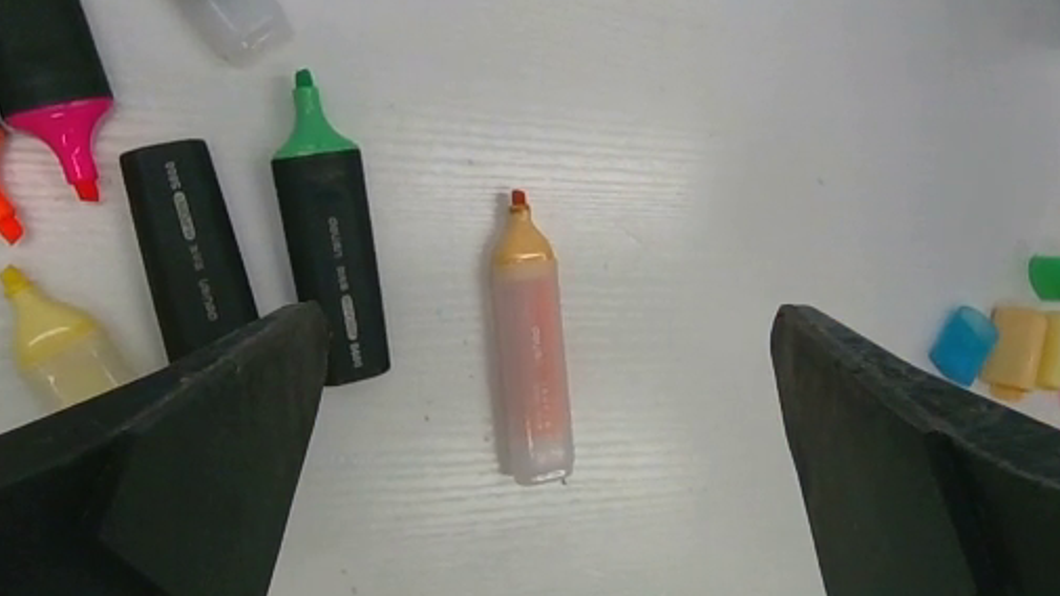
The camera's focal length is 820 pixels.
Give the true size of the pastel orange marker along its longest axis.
Approximately 10.3 cm.
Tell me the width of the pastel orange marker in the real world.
Approximately 2.2 cm.
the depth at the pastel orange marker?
Approximately 28.5 cm.
